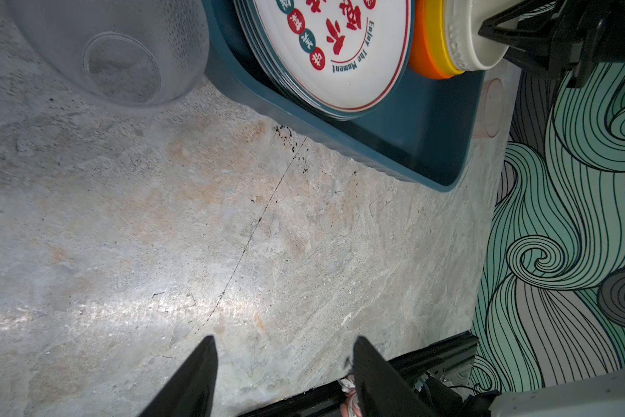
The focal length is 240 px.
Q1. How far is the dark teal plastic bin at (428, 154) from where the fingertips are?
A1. Approximately 35.3 cm

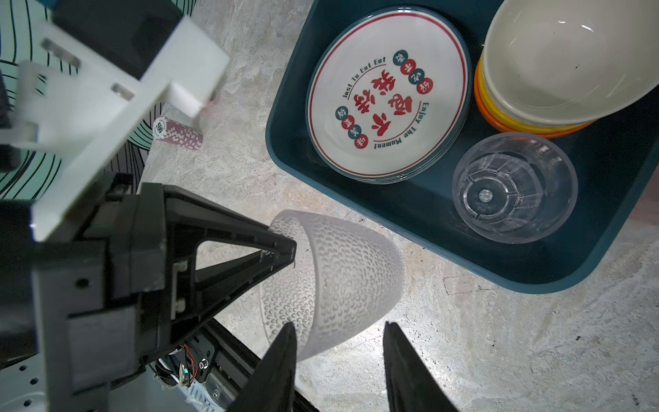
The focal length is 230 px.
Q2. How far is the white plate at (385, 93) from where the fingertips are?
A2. Approximately 27.4 cm

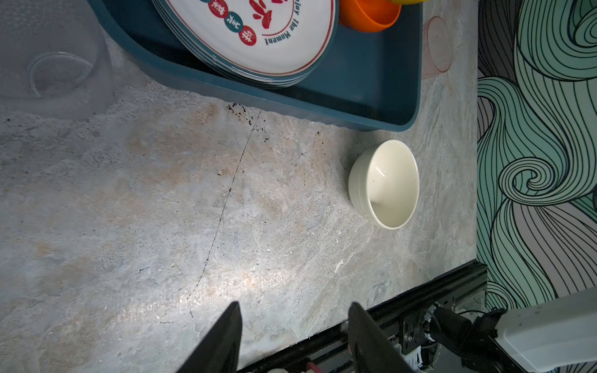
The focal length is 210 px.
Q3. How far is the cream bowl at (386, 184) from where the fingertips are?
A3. Approximately 29.6 cm

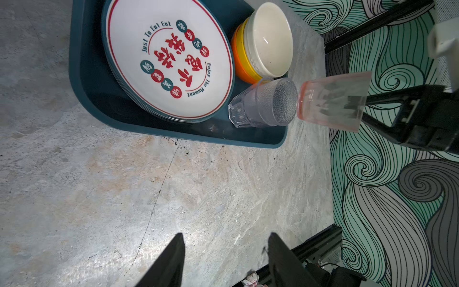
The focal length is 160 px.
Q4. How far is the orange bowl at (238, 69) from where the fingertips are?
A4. Approximately 29.2 cm

